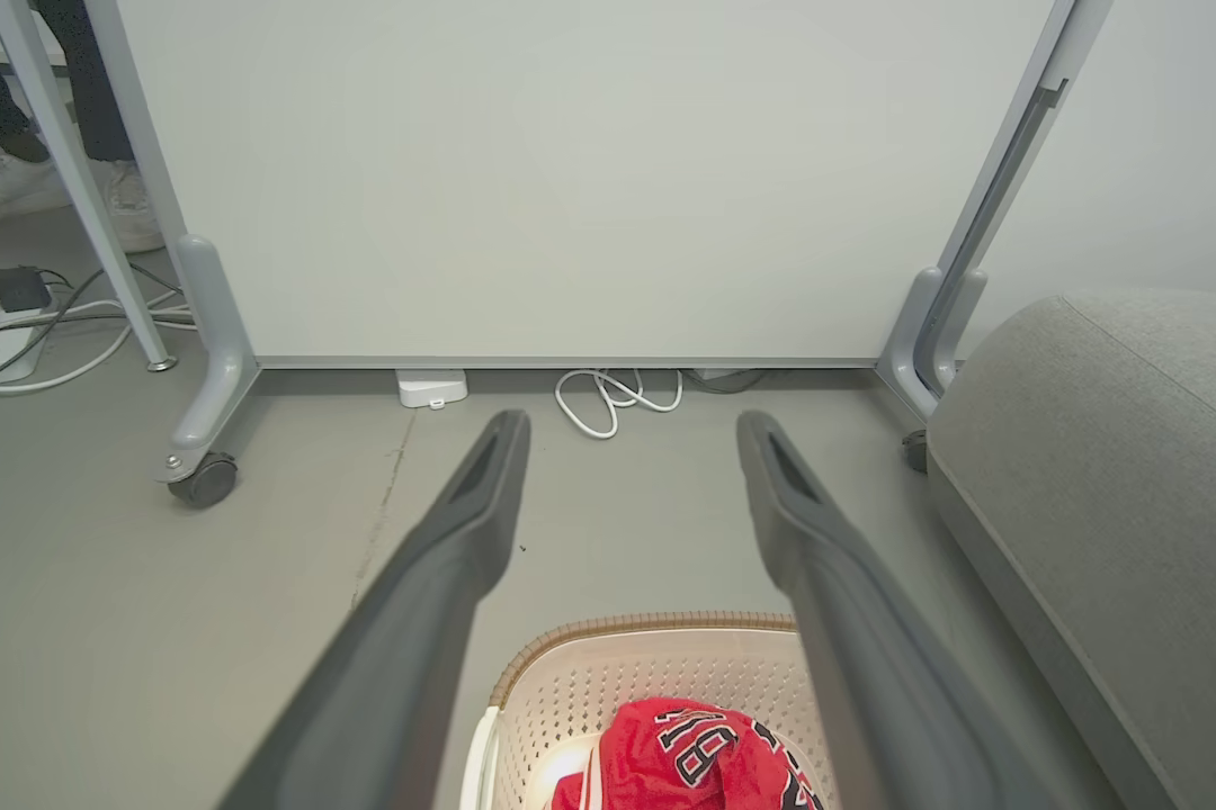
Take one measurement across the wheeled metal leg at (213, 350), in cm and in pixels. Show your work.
Physical size: about 28.3 cm
Endpoints: (201, 506), (220, 262)
Size in the image = sqrt((220 - 201)^2 + (506 - 262)^2) = 245 px
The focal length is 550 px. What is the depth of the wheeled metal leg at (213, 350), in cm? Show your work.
Distance = focal length * physical size / size in the image = 550 * 28.3 / 245 = 63.5 cm
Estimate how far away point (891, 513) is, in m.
0.723
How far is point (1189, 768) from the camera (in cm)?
35.4
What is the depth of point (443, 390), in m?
0.783
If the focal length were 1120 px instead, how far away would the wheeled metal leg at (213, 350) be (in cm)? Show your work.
Distance = focal length * physical size / size in the image = 1120 * 28.3 / 245 = 129.4 cm
